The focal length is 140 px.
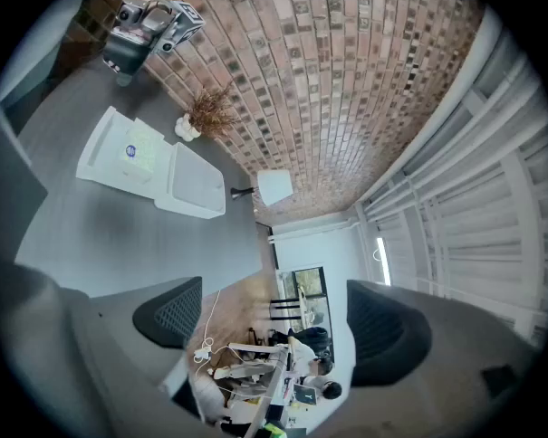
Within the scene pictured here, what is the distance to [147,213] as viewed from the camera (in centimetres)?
28.9

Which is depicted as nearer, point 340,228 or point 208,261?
point 208,261

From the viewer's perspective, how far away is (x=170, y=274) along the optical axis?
32.1 centimetres

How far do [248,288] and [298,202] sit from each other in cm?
161.4

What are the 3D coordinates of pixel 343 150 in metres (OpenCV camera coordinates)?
(0.586, -0.570, 1.000)

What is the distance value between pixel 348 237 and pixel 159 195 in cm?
359.5

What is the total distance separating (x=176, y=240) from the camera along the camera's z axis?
1.212ft

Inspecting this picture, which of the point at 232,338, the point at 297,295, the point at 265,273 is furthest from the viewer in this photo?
the point at 297,295

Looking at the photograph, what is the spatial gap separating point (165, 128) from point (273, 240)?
3342 mm

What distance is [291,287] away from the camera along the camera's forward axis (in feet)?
11.209

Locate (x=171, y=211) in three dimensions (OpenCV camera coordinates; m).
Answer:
(-0.327, -0.023, 0.374)

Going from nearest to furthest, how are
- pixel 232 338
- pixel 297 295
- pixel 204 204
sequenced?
pixel 204 204 < pixel 232 338 < pixel 297 295

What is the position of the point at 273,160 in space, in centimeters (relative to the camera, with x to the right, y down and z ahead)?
(-0.6, -46.2, 102.4)

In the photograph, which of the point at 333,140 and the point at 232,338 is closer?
the point at 333,140

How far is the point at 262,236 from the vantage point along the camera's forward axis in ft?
10.442

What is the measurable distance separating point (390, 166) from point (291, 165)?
130.4 cm

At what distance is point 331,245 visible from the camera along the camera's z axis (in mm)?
3221

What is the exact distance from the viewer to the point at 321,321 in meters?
2.980

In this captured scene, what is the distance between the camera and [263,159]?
99.2 cm

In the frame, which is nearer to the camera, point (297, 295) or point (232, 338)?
point (232, 338)

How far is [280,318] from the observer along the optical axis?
8.456ft

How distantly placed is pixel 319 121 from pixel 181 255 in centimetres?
95.6

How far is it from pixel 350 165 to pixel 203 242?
4.714 ft
